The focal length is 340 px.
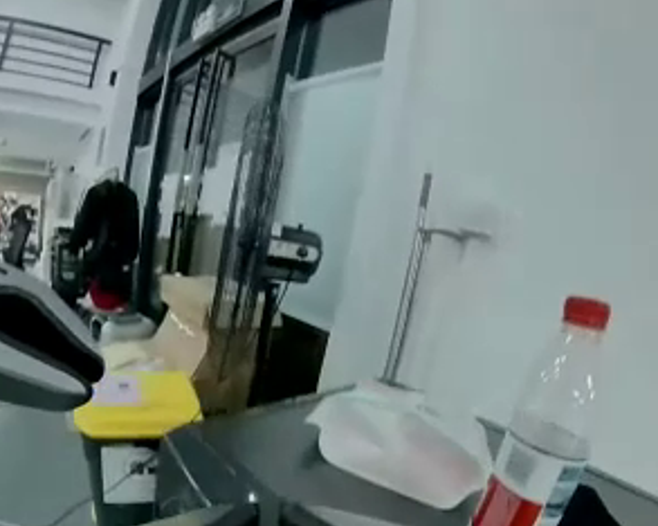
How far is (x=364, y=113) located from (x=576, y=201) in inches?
40.45

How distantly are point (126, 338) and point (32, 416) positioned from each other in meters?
0.75

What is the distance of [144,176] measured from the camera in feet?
10.68

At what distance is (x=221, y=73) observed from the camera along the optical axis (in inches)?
92.57

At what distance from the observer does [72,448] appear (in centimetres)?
117.1

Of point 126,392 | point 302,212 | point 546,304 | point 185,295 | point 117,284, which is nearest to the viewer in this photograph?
point 546,304

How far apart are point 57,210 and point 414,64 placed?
16.810 feet

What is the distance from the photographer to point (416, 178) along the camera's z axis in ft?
3.21

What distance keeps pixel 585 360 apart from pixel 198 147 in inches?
104.02

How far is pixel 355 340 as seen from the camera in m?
1.03

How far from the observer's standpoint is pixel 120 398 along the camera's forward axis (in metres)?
0.83

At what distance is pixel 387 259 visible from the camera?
1003 millimetres

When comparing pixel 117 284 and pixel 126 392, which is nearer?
pixel 126 392

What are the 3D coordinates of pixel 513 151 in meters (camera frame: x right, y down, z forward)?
(0.453, -0.285, 0.826)

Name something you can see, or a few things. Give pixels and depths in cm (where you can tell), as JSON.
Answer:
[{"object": "pale plastic bag", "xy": [394, 441], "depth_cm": 31.5}, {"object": "red-labelled water bottle", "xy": [544, 432]}]

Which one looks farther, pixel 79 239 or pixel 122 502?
pixel 79 239

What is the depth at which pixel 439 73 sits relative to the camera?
3.192 ft

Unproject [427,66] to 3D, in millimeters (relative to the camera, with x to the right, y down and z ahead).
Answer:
(299, -588, 996)
